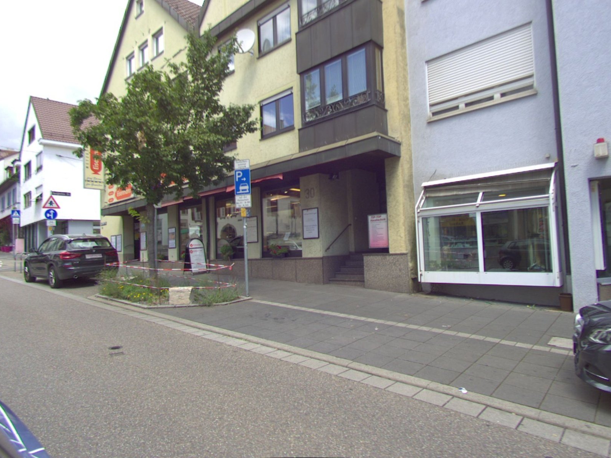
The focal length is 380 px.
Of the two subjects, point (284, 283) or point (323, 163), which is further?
point (284, 283)

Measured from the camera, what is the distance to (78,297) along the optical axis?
10711mm

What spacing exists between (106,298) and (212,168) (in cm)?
424

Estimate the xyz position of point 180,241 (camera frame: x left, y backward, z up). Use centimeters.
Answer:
(543, -1658, -51)

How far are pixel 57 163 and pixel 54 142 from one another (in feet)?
5.28

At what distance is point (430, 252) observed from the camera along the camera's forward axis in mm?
9150

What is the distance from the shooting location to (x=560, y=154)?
7.40 m

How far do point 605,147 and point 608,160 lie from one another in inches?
10.8

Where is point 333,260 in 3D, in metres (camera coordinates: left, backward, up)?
(-0.83, -11.22, -0.90)

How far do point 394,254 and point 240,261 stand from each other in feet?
18.2

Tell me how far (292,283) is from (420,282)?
13.2 feet

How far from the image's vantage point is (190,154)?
400 inches

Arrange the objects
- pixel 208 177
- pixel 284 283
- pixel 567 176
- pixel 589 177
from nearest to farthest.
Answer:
pixel 589 177, pixel 567 176, pixel 208 177, pixel 284 283

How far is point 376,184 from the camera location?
13.0 m

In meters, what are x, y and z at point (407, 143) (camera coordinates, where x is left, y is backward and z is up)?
(-2.52, -9.39, 2.05)

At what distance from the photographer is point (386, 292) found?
31.0 ft

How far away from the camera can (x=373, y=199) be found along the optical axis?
42.2ft

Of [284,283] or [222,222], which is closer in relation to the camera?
[284,283]

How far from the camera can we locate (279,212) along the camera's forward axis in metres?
20.2

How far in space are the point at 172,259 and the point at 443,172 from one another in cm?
1198

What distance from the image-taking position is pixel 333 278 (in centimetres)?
1112

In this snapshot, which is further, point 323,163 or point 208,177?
point 208,177

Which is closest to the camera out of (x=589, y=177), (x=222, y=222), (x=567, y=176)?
(x=589, y=177)
